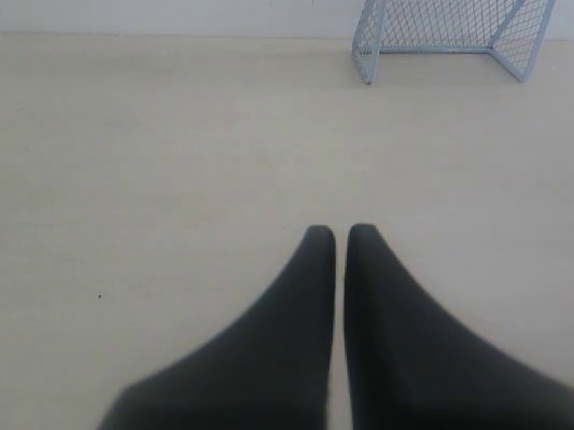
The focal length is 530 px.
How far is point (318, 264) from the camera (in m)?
0.095
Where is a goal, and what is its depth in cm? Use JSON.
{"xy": [459, 19], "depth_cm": 67.6}
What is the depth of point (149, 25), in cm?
63.6
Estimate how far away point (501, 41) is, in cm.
69.3
